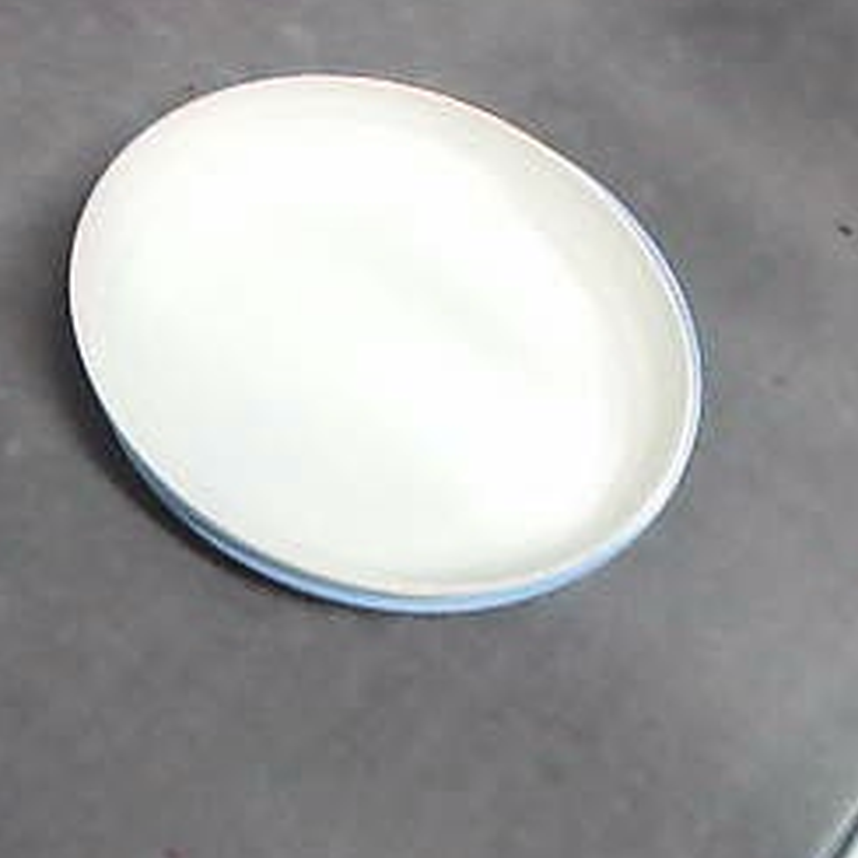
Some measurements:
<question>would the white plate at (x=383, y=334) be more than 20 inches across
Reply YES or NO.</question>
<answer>NO</answer>
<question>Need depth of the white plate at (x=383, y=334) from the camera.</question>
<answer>539 millimetres</answer>
